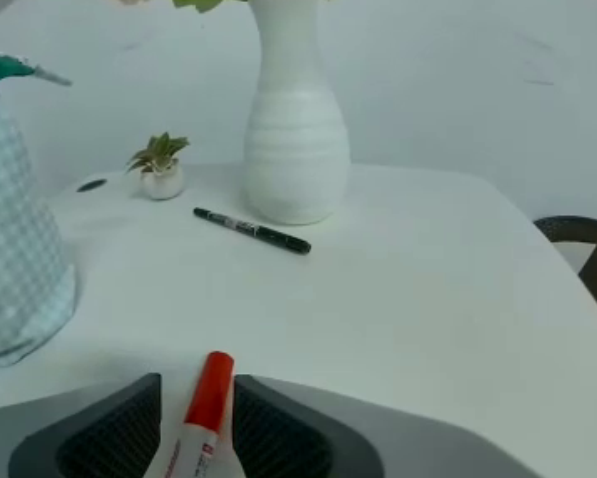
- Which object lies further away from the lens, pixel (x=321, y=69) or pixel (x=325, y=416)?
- Pixel (x=321, y=69) sits farther back.
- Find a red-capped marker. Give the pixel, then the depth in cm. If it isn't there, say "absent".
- (x=186, y=472), 7.0 centimetres
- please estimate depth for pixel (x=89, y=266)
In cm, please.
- The camera is 17.8 centimetres from pixel (x=89, y=266).
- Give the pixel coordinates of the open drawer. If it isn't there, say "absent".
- absent
